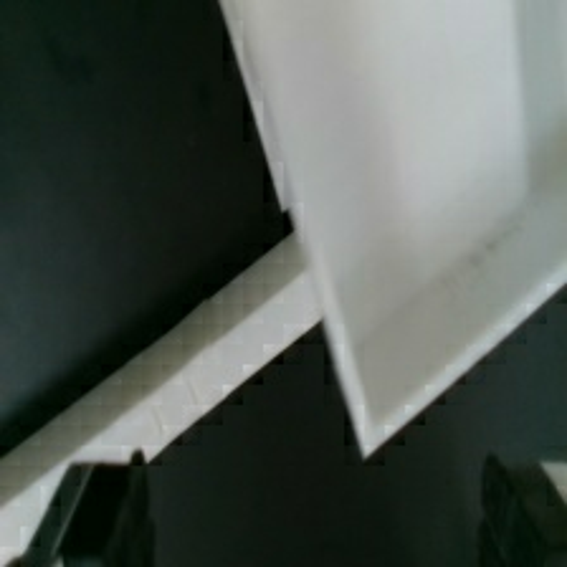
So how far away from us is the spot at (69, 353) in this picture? 22.2 centimetres
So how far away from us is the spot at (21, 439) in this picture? 22.8 centimetres
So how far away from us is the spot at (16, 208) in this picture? 19.8 centimetres
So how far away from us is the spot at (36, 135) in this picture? 19.2 centimetres
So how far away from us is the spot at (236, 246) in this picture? 22.8 centimetres
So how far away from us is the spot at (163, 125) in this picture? 20.3 centimetres
